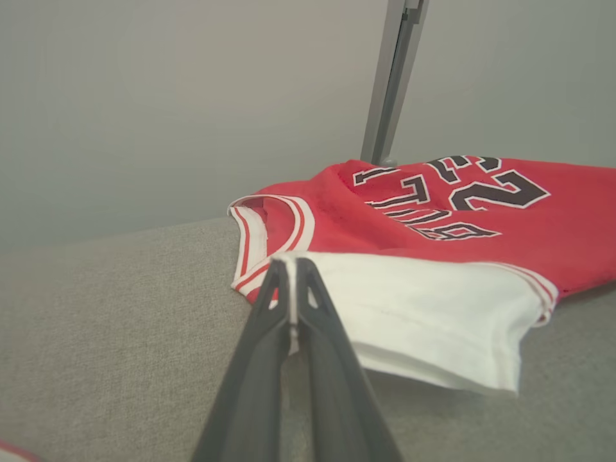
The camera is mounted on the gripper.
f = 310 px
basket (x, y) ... Not in frame.
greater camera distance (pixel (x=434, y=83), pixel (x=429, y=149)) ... pixel (x=429, y=149)
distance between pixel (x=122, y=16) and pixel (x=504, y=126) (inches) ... 25.8
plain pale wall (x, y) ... (x=80, y=96)
